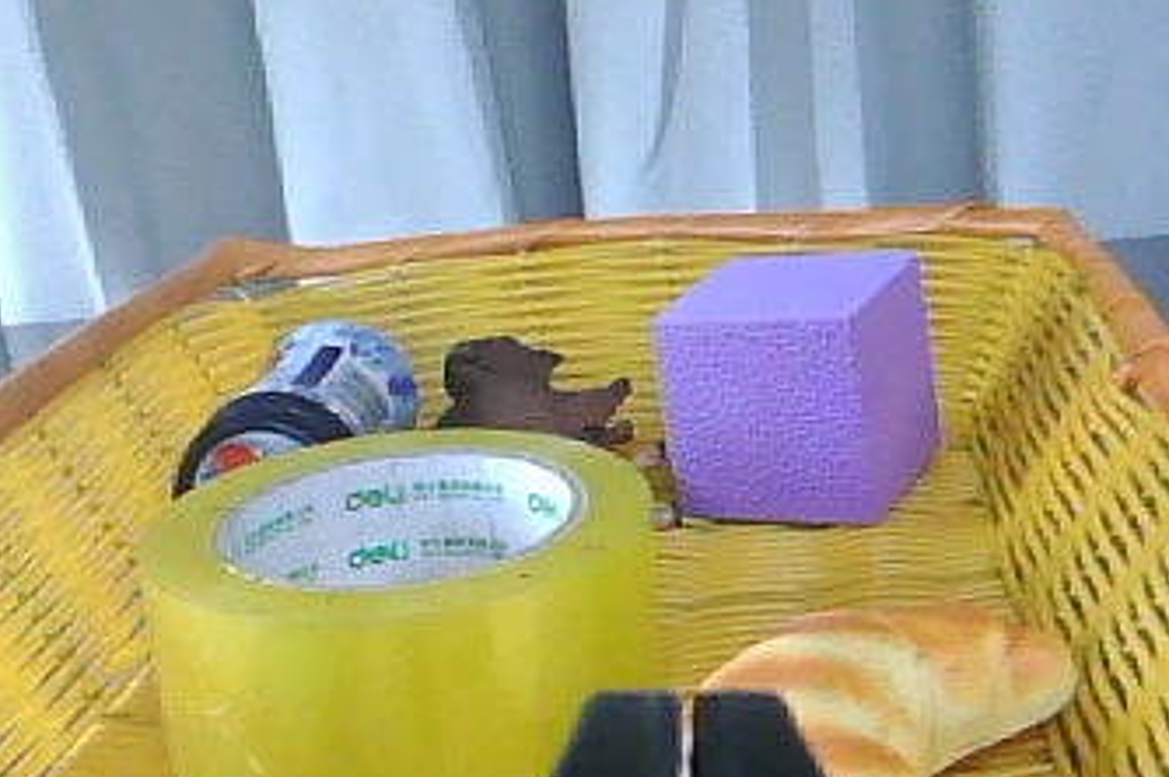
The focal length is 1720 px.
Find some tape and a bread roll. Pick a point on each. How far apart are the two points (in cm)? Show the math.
Tape: at (393, 614), depth ≈ 33.3 cm
Bread roll: at (897, 691), depth ≈ 32.1 cm
Difference across the image ≈ 9.7 cm
Depth difference = 33.3 − 32.1 = 1.2 cm
Distance = √(difference across the image² + depth difference²) = √(9.7² + 1.2²) = 9.8 cm
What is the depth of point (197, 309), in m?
0.541
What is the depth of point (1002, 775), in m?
0.344
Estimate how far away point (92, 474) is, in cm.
44.3
